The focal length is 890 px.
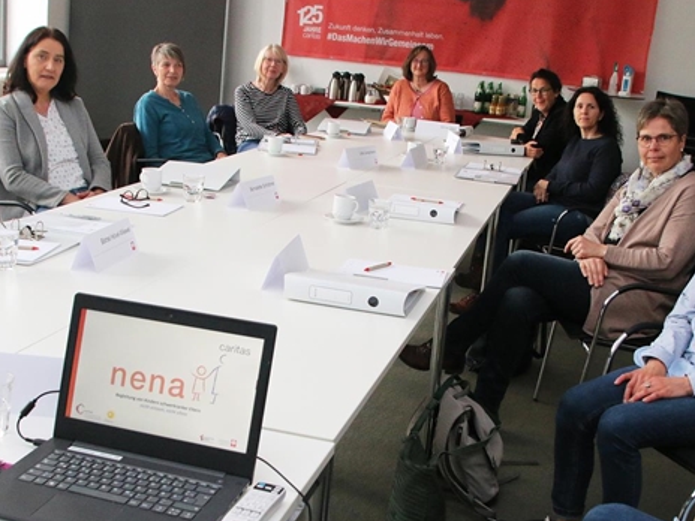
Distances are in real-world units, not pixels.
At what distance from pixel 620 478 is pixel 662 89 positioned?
5920 millimetres

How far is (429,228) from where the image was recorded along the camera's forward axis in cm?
321

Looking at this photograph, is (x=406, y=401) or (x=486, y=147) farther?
(x=486, y=147)

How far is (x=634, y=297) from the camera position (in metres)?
2.98

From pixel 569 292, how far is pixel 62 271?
172cm

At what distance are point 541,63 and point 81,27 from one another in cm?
394

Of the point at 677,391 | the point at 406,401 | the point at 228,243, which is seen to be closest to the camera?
the point at 677,391

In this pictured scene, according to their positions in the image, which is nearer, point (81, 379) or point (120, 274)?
point (81, 379)

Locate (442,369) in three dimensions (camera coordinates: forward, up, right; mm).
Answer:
(3253, -398, 349)

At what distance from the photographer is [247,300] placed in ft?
7.15

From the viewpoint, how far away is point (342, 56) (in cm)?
799

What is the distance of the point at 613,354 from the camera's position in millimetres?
2683

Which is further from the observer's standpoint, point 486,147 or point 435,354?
point 486,147

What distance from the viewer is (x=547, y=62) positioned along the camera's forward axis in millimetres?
7577

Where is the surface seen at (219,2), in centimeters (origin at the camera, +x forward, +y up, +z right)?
(775, 223, -110)

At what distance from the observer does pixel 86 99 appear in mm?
7886

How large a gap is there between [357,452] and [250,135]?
3070mm

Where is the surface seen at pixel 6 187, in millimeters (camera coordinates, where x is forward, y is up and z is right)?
(3662, 296, -1389)

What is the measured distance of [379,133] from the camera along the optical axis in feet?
19.9

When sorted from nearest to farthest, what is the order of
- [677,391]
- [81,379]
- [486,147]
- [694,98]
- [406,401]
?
1. [81,379]
2. [677,391]
3. [406,401]
4. [486,147]
5. [694,98]

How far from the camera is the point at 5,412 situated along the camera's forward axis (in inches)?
56.4

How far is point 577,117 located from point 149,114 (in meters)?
2.26

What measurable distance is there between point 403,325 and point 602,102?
9.47 feet
